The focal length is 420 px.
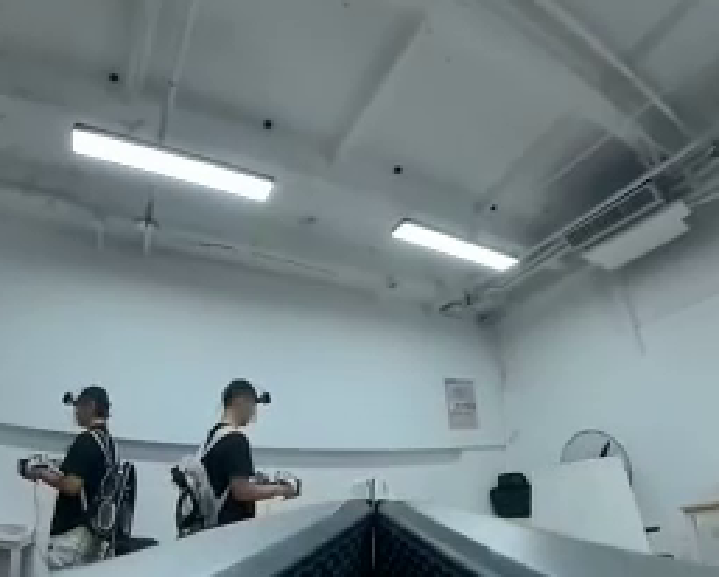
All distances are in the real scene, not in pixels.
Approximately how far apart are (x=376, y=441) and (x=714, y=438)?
3133 mm

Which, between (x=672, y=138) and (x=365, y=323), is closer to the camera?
(x=672, y=138)

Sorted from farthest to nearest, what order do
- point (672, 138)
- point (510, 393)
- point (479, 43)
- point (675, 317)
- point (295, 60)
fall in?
point (510, 393), point (675, 317), point (672, 138), point (295, 60), point (479, 43)

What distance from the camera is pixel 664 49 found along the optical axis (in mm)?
2403

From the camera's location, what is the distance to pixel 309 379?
3972mm

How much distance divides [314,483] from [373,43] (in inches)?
140.34

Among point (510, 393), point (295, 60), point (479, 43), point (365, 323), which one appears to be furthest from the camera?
point (510, 393)

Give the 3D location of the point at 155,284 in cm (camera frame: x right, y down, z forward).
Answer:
(-182.1, -3.9, 358.2)

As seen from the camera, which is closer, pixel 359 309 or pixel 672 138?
pixel 672 138

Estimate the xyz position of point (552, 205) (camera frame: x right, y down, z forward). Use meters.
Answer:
(1.949, -0.845, 3.980)

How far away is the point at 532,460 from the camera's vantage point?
446.7 centimetres

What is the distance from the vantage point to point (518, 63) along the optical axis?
2380mm

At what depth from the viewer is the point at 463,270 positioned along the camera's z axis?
4729 mm

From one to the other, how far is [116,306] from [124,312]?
8.8cm

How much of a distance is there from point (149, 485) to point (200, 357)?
114.9 centimetres

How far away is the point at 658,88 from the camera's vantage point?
2.719m

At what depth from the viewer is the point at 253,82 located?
264.2 centimetres

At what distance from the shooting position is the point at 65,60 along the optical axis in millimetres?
2270

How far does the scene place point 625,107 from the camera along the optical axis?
2.805 m

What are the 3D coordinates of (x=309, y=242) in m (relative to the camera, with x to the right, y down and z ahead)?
(-0.484, -0.443, 4.012)

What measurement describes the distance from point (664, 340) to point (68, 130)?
534.7 cm

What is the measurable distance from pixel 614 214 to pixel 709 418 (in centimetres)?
199.6

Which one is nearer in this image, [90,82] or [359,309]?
[90,82]
